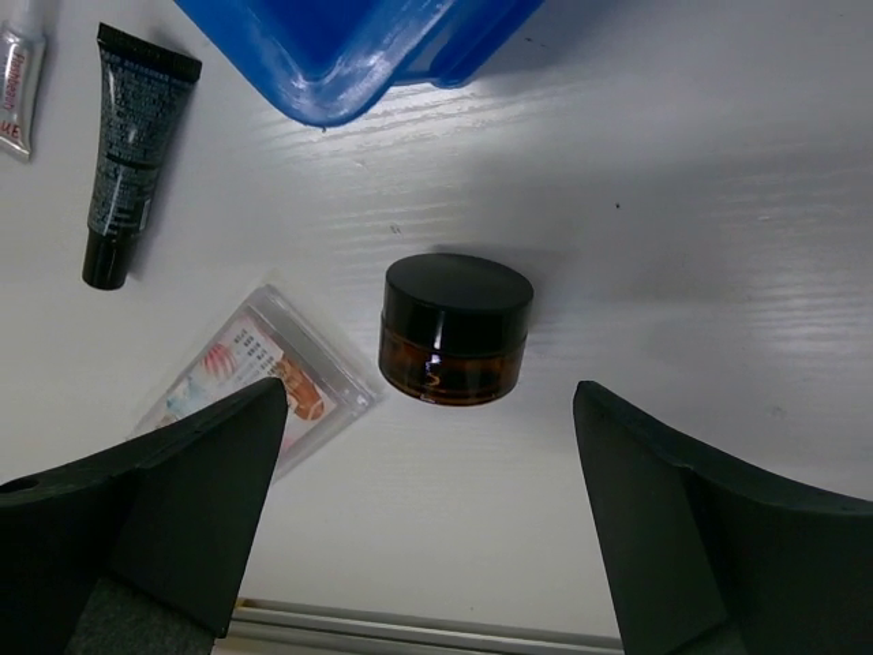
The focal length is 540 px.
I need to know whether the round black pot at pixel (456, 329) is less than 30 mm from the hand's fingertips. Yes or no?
Yes.
